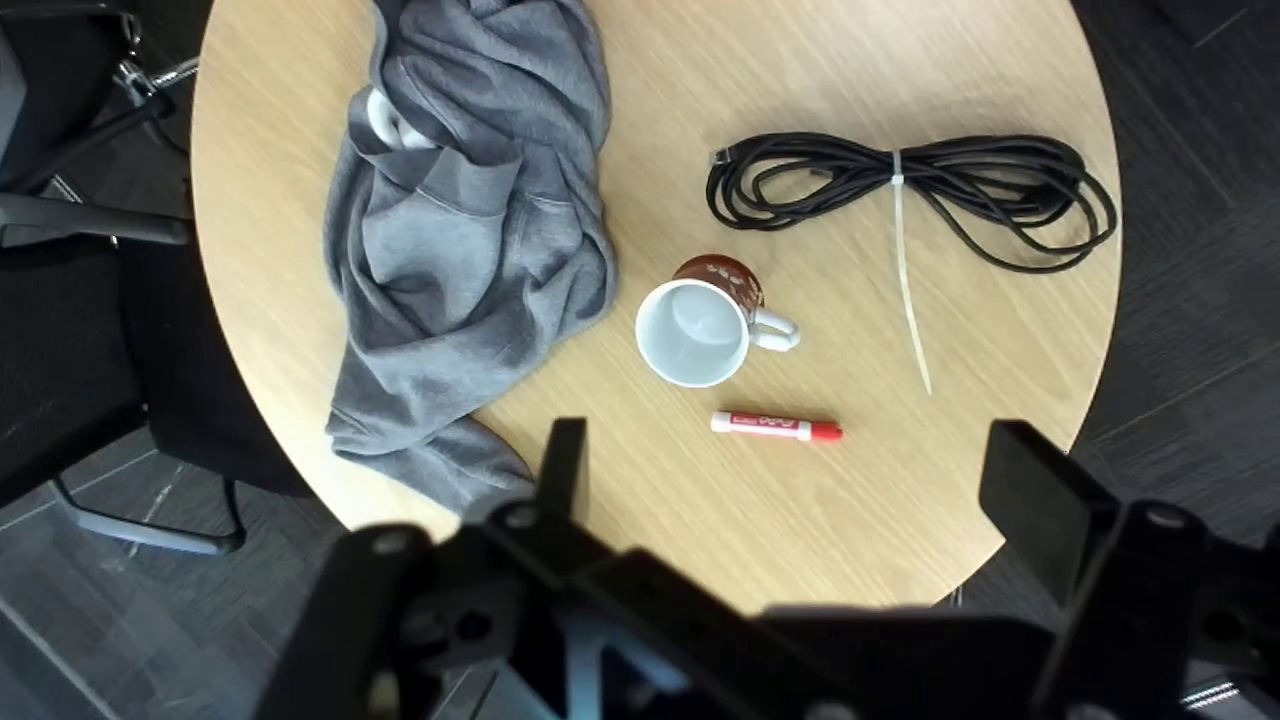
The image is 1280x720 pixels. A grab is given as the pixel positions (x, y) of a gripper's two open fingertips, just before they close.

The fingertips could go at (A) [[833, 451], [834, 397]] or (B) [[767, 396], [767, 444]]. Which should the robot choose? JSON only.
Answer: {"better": "B", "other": "off_balance"}

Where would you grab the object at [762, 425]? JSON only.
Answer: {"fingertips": [[771, 447], [780, 394]]}

